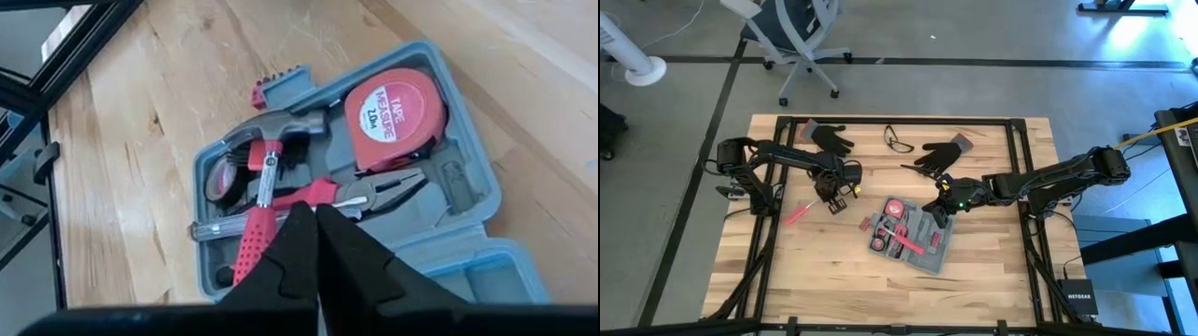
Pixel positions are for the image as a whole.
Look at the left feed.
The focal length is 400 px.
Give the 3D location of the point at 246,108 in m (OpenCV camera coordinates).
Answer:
(-0.047, -0.053, 0.350)

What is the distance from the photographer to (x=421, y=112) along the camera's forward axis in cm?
23.5

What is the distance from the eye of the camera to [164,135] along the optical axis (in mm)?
400

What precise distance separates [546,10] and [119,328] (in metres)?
0.285

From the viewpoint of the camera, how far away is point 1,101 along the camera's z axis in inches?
20.99

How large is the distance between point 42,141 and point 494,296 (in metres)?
0.595

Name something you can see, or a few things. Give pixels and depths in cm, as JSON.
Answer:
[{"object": "tape measure", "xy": [392, 109], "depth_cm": 24.4}, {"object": "hammer", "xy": [263, 176], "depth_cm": 26.6}]

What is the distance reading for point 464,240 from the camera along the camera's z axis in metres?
0.203

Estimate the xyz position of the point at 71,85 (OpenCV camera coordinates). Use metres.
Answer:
(-0.330, -0.119, 0.558)

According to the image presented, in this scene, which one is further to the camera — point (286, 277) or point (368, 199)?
point (368, 199)

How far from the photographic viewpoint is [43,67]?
57.7 cm

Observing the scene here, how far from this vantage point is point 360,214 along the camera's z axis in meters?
0.240

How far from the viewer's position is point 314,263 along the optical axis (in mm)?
73

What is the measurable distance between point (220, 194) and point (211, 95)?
0.423 ft

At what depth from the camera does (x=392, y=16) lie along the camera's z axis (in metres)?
0.299

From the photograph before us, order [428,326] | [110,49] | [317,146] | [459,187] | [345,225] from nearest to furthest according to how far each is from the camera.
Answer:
1. [428,326]
2. [345,225]
3. [459,187]
4. [317,146]
5. [110,49]

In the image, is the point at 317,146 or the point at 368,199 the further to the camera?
the point at 317,146

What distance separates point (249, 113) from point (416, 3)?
158 millimetres
